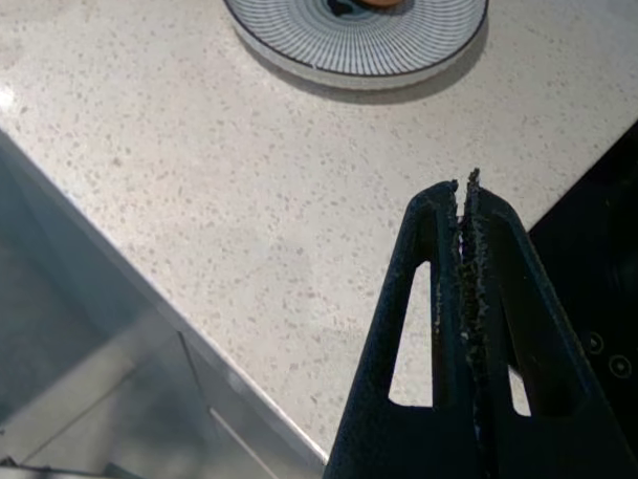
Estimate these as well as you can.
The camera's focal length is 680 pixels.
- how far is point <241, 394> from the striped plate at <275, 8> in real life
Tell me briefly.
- That's roughly 0.254 meters.
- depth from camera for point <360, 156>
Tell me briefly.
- Roughly 0.410 meters.
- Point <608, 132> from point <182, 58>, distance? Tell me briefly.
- Looks like 0.280 meters.
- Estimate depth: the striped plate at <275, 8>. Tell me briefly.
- It's roughly 0.454 meters from the lens.
